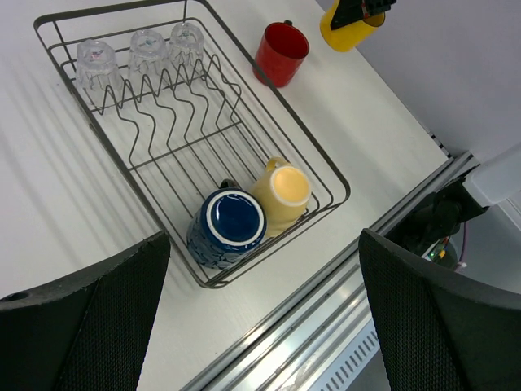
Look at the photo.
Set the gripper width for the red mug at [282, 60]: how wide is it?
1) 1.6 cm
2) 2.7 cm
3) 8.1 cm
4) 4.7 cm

3

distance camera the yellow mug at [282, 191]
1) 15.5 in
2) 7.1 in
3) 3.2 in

1

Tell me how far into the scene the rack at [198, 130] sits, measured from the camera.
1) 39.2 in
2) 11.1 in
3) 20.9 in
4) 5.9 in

3

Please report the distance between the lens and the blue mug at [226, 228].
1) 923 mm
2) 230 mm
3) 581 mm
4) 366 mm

4

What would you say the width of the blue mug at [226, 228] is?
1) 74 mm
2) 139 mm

1

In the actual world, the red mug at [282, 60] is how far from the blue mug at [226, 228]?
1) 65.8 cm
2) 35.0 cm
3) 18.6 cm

2

